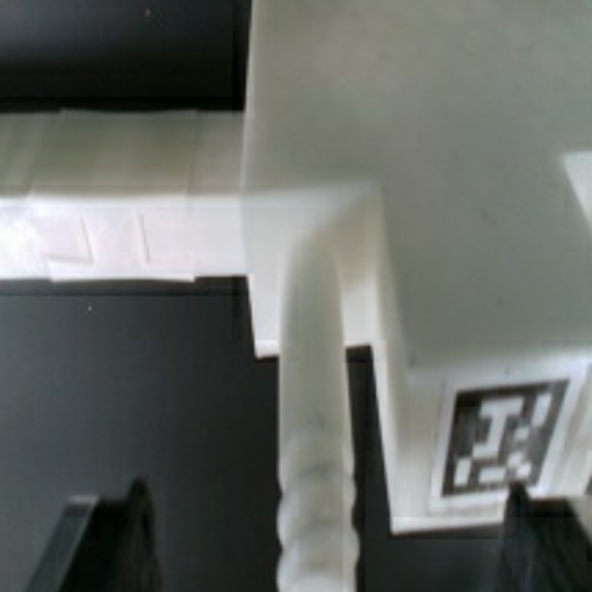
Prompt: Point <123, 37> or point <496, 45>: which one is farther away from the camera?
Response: point <123, 37>

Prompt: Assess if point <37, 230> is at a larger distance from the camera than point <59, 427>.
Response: no

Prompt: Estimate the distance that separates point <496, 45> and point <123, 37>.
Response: approx. 121 mm

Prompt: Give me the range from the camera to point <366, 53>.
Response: approx. 115 mm

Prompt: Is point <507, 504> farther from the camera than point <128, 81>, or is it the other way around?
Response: point <128, 81>

